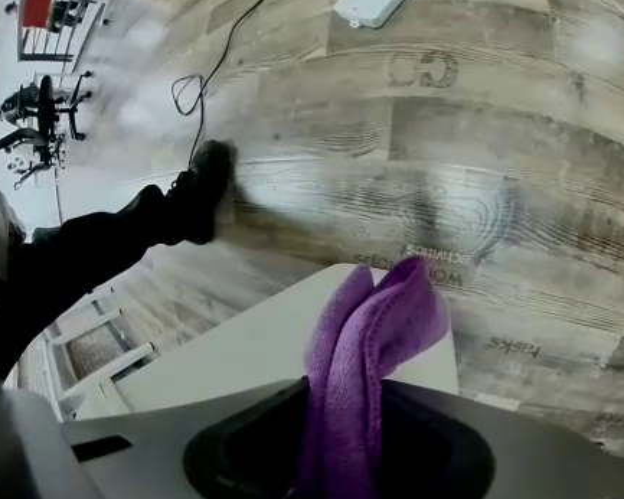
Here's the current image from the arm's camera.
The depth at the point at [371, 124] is 0.323 meters.
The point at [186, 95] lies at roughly 0.547 meters from the camera.
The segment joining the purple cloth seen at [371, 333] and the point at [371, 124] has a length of 0.341 meters.
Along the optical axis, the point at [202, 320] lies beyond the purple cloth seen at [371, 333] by 0.657 meters.
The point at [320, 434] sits 0.072 meters from the camera.
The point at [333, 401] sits 0.077 meters from the camera.
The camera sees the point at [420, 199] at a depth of 0.309 meters.
